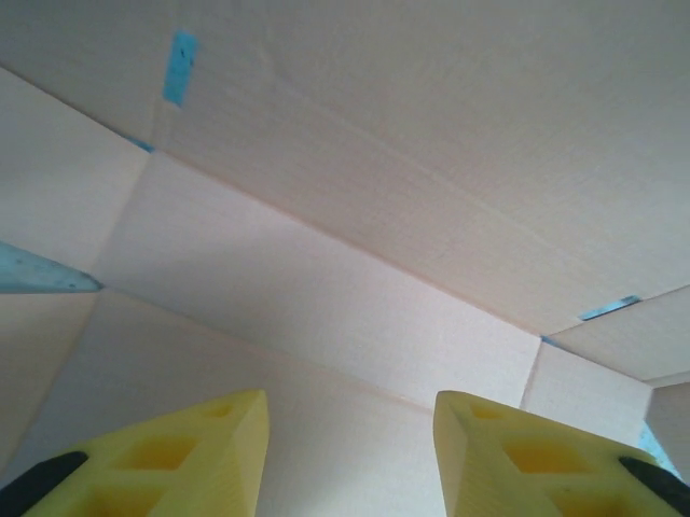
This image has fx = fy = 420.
Q1. From where this photo was taken, how far away is pixel (161, 450), in inches? A rough figure will do. Tell me briefly.
A1. Roughly 3 inches from the viewpoint.

Q2. How much distance lies between pixel (362, 485) and pixel (191, 439), point to point, in inches? A rough figure will do. Tell me briefly.
A2. Close to 3 inches.

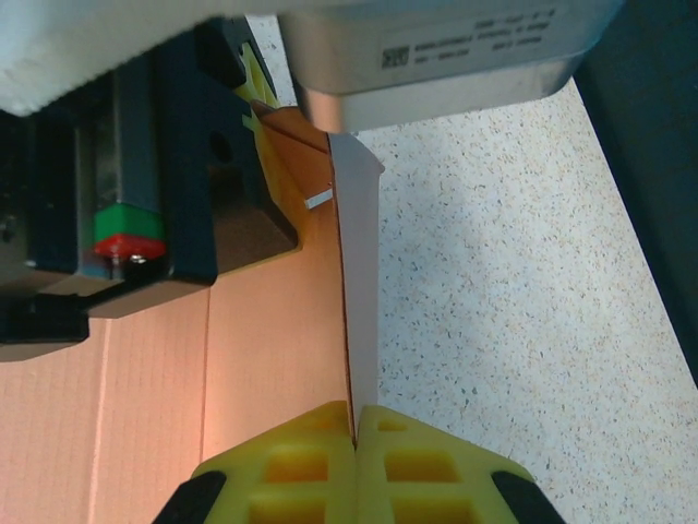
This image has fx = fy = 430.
Q3. From where this photo was taken, how far away is pixel (651, 178), in inches? A rough figure will do. Tell me briefly.
A3. Roughly 15 inches from the viewpoint.

Q4. How much distance lies between pixel (651, 178) and pixel (418, 155), point to point, in inches? A rough figure will do. Tell me briefly.
A4. Close to 10 inches.

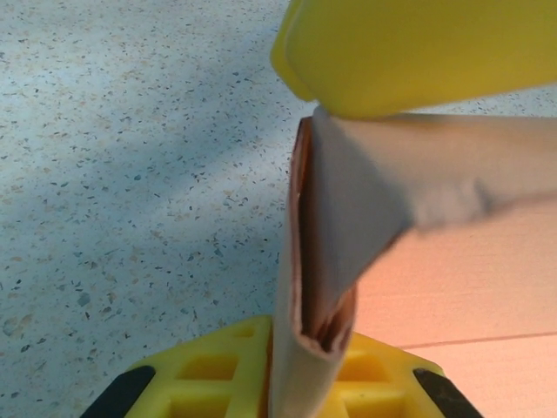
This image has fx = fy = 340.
Q5. From where this photo was taken, how far away is pixel (110, 111), in inches? A rough figure will do. Tell me briefly.
A5. Roughly 7 inches from the viewpoint.

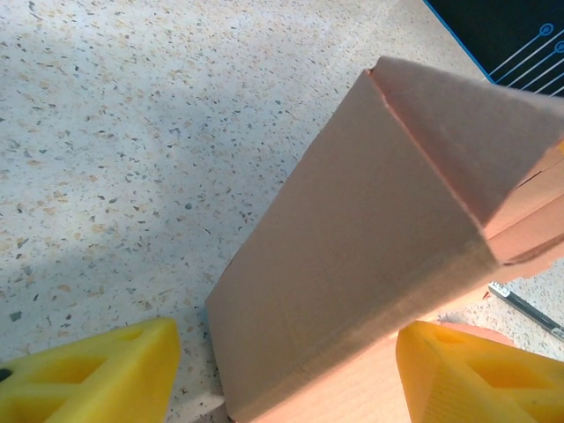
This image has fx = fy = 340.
Q6. From where this photo was taken, how far away is pixel (172, 48), in inches? A rough figure will do. Tell me briefly.
A6. Roughly 8 inches from the viewpoint.

